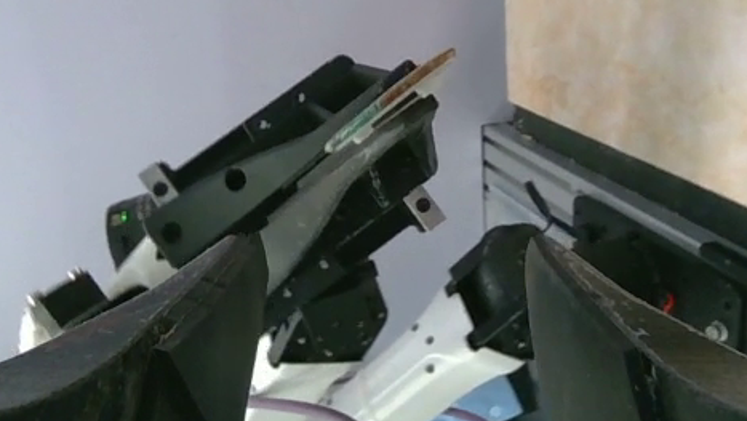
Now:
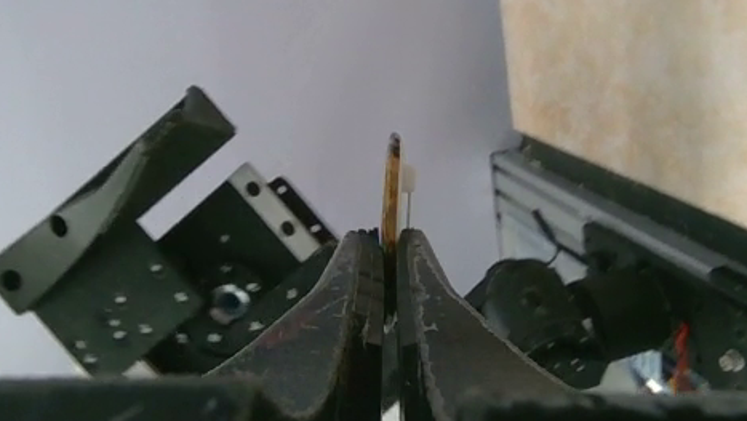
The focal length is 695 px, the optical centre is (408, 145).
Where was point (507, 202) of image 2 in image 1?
[497, 174]
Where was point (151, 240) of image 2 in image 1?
moved
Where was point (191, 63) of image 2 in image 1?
[190, 15]
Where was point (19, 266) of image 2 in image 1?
moved
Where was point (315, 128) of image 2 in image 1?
hidden
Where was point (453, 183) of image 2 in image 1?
[443, 152]
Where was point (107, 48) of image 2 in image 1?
out of view
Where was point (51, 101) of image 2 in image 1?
[47, 44]
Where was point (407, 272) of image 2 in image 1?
on the gripper
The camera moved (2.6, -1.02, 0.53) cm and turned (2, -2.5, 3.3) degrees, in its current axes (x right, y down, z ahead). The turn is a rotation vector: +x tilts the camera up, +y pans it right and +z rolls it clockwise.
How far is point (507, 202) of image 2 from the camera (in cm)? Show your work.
In image 1: (497, 174)
Lens distortion: small
Corrected for the turn = (497, 174) rotated by (-2, 2.5, -3.3) degrees = (530, 193)
Parallax in x = 530 - 507 = 23 px
Pixels from centre = 530 - 408 = 122 px
Depth = (focal length * move right - pixels from centre * move ahead) / parallax = (695 * 2.6 - 122 * 0.53) / 23 = (1807 - 64.66) / 23 = 1742.34 / 23 = 75.8 cm
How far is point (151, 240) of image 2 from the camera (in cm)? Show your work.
In image 1: it moved, so can't triangulate
Depth by eye ≈ 25.0 cm
